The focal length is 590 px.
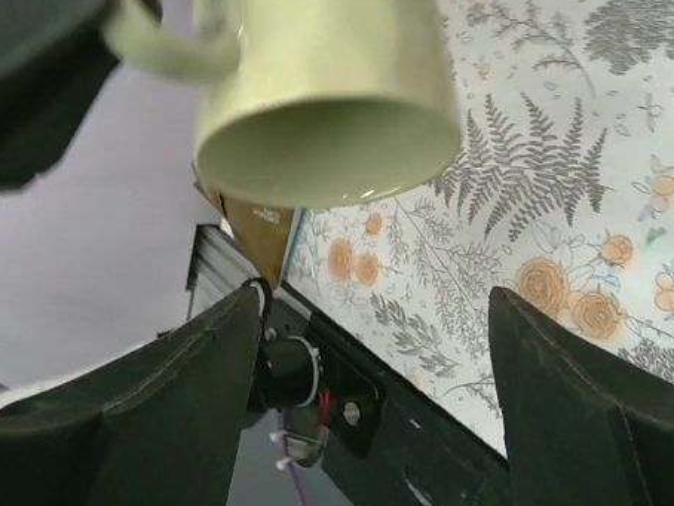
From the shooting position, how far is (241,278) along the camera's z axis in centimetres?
70.9

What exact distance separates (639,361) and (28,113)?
0.998 feet

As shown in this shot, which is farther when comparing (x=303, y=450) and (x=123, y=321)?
(x=123, y=321)

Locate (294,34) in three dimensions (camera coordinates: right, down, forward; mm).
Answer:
(-11, -58, 154)

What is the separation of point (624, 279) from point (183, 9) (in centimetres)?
57.1

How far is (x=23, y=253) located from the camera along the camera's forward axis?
0.683 metres

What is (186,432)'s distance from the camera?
0.320 feet

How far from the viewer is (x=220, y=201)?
619 millimetres

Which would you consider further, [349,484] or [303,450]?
[303,450]

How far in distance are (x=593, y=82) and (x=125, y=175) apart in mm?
555

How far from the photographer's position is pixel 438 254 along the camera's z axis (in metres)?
0.436

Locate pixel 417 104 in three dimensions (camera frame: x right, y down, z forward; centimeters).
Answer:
(2.3, -4.1, 16.0)

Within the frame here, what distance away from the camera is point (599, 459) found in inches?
2.90

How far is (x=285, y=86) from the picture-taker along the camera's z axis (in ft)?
0.494

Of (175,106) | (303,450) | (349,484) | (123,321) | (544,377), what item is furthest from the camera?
(123,321)

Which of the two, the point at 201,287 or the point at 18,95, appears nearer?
the point at 18,95

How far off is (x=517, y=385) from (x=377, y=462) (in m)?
0.399

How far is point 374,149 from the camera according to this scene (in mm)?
216

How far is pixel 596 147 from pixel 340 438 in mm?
332

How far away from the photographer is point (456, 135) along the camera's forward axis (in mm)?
183

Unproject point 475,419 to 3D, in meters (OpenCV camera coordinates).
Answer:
(0.096, 0.115, 0.402)

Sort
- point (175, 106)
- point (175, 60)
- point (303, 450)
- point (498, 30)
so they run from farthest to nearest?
point (175, 106), point (303, 450), point (498, 30), point (175, 60)

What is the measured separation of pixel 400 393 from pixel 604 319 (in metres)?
0.191
